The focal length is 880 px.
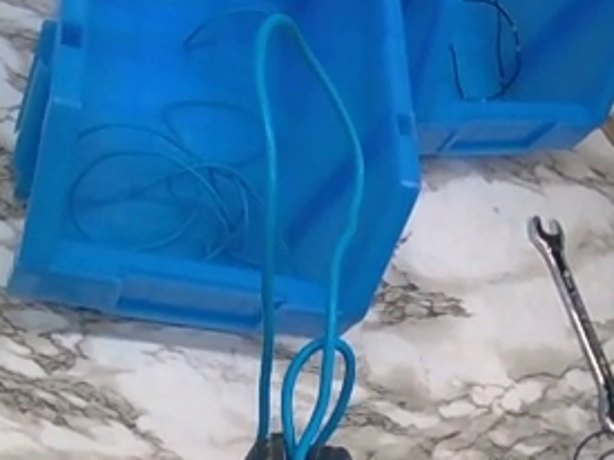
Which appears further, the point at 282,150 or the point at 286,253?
the point at 282,150

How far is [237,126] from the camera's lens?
1.586ft

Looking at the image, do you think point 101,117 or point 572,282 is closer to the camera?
point 101,117

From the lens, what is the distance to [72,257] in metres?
0.350

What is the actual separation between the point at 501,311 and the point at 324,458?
0.399m

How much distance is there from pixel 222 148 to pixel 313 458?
355mm

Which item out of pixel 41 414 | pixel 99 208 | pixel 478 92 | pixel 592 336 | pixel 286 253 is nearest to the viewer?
pixel 41 414

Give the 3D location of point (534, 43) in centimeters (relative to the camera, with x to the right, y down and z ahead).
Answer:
(14.6, -11.8, 57.5)

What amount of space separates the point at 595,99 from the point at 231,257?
249mm

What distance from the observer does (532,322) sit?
51.8 centimetres

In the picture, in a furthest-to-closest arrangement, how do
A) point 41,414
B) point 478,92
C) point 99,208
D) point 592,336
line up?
point 478,92 → point 592,336 → point 99,208 → point 41,414

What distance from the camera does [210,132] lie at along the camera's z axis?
0.474 m

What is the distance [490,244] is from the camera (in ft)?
1.746

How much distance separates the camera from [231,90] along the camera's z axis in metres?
0.493

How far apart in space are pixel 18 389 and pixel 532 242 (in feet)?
1.063

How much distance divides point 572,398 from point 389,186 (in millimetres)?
213

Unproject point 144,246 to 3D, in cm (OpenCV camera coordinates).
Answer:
(-7.7, 0.9, 42.2)

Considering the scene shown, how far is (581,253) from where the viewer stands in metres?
0.564

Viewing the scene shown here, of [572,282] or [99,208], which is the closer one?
[99,208]

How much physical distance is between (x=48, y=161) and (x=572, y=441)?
33.0 centimetres

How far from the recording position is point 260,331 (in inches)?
15.83

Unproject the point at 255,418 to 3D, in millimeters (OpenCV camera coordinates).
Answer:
(-25, 90, 412)

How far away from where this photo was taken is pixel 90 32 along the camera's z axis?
47.1 cm
